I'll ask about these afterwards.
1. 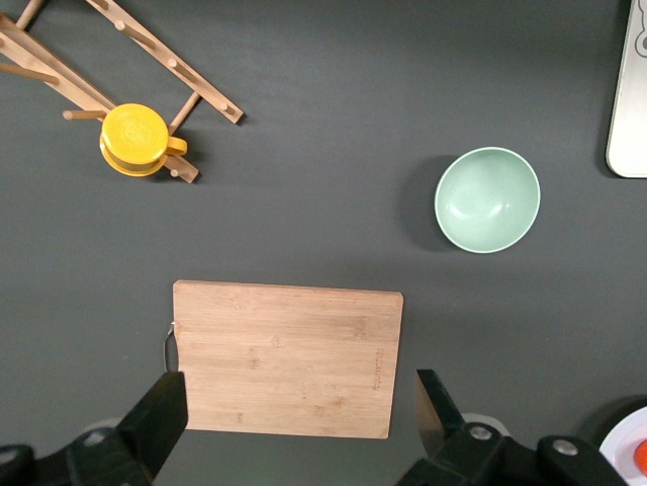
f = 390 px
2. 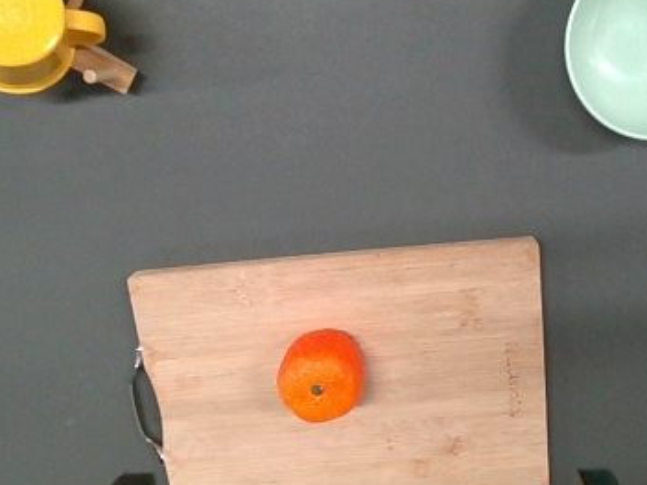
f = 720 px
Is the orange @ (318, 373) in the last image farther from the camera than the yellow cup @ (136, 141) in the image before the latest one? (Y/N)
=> Y
